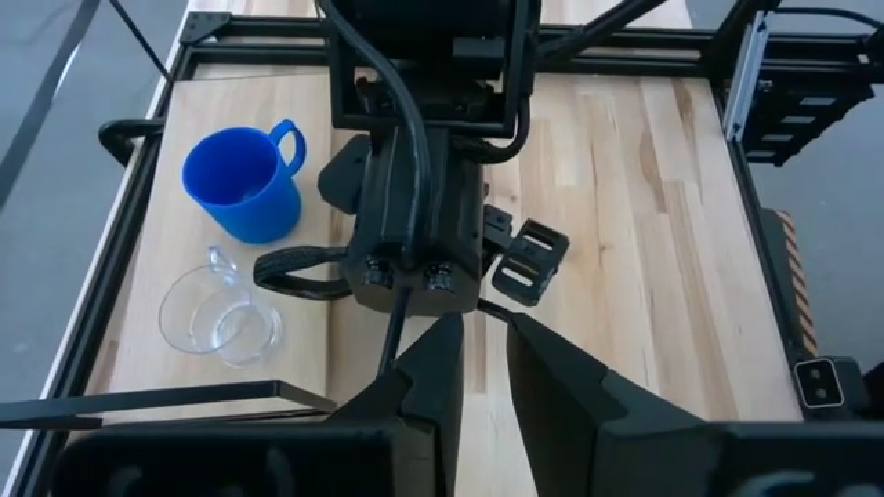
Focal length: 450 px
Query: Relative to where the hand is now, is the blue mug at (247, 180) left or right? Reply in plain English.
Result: Going by the photo, left.
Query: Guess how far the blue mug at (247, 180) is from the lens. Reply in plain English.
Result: Looks like 18.5 inches.
